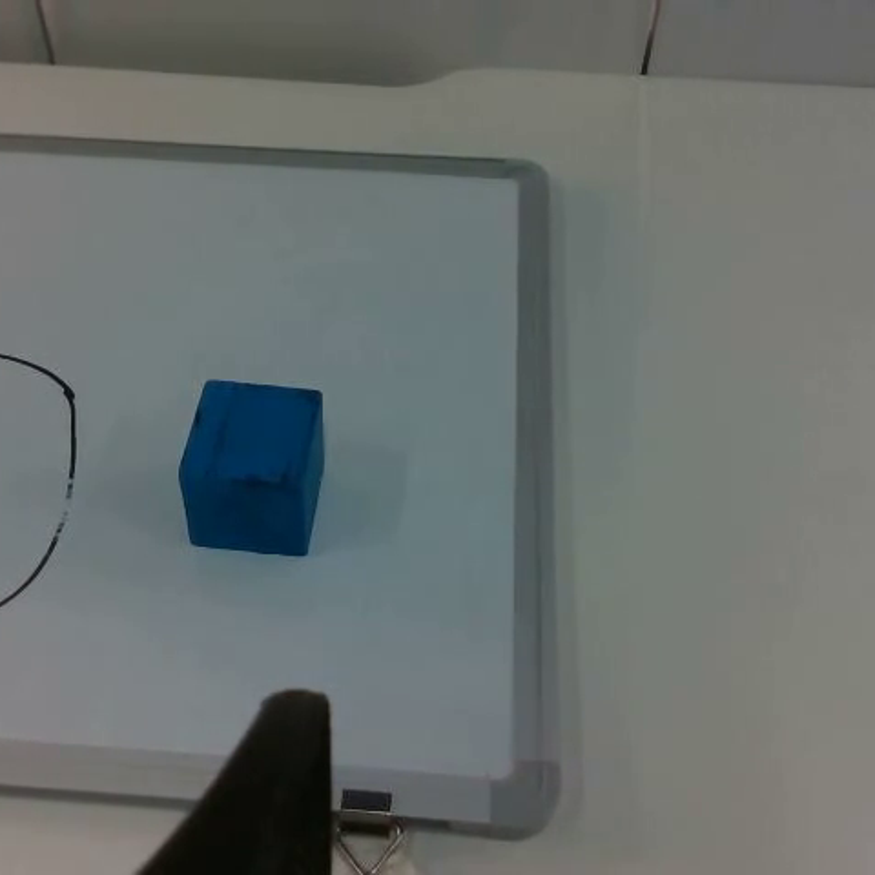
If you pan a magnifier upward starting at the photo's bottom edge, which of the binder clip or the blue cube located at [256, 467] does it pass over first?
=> the binder clip
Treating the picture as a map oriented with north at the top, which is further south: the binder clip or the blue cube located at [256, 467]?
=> the binder clip
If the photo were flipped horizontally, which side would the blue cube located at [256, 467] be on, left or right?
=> right
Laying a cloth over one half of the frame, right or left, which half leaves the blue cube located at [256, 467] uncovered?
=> right
